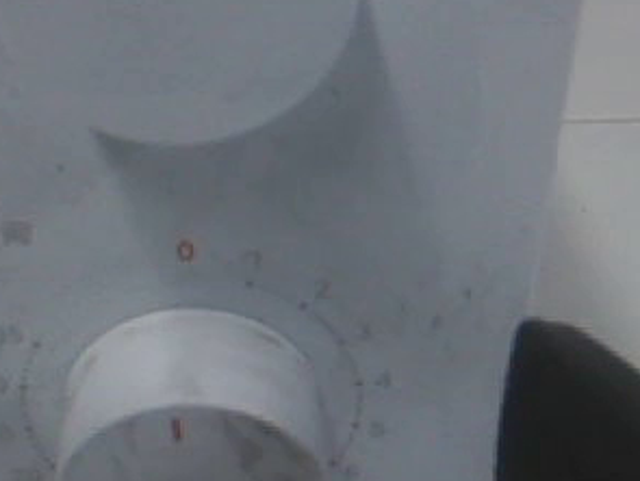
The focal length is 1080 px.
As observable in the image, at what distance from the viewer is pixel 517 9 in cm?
12.9

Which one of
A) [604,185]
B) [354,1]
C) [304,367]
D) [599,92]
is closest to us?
[354,1]

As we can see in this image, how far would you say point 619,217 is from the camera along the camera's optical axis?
397 millimetres

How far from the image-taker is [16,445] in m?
0.16

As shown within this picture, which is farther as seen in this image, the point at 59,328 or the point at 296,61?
the point at 59,328

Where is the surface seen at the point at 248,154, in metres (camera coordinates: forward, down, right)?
(0.137, -0.011, -0.009)

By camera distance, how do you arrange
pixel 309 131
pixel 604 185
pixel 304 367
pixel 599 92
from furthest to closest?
pixel 599 92 > pixel 604 185 > pixel 304 367 > pixel 309 131

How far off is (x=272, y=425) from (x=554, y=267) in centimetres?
24.3

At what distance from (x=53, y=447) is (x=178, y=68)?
0.253 ft

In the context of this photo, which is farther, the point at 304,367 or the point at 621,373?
the point at 304,367

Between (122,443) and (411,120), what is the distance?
5.6cm

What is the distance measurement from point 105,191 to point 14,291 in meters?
0.02

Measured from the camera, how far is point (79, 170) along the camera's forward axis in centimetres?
13.6

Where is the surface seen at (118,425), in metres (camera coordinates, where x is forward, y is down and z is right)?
(0.140, 0.024, -0.026)

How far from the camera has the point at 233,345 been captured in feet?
0.48

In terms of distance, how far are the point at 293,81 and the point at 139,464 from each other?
6.0 centimetres

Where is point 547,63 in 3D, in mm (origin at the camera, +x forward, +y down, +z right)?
(134, -21, 27)

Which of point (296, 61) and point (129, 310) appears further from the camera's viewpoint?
point (129, 310)

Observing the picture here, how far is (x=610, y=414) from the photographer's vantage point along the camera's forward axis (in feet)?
0.33

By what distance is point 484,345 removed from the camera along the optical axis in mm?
160

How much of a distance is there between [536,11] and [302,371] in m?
0.06

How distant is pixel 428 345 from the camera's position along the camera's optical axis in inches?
6.27

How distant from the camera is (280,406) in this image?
0.15m
